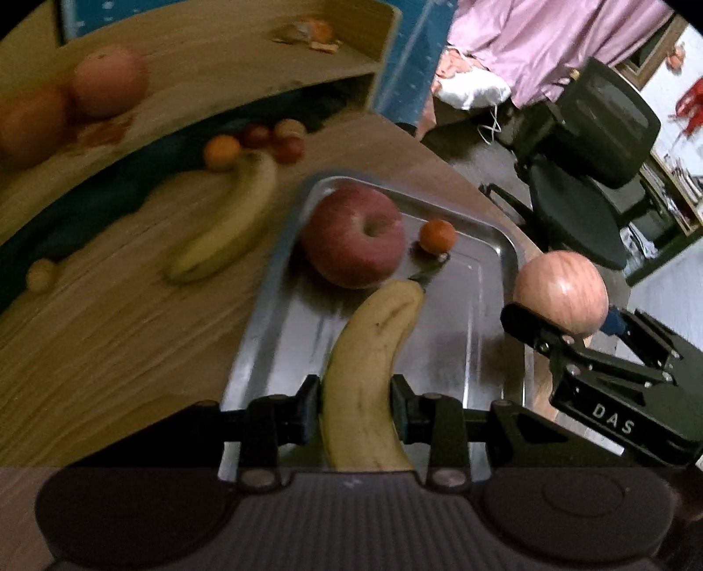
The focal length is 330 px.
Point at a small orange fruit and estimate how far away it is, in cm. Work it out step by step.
Pixel: (437, 236)
Edge pixels: (420, 228), (453, 246)
Size in the image = √((453 - 420)² + (246 - 228)²) = 38 px
Actual size ≈ 2.9 cm
Depth = focal length · actual size / size in the image = 330 · 2.9 / 38 = 25.2 cm
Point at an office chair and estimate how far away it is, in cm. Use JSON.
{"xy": [585, 176], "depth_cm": 109.6}
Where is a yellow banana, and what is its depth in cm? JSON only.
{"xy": [369, 374], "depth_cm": 14.5}
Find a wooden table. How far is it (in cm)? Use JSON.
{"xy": [109, 330], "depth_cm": 18.0}
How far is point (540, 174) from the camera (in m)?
0.968
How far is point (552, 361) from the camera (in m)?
0.136
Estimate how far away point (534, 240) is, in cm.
126.3
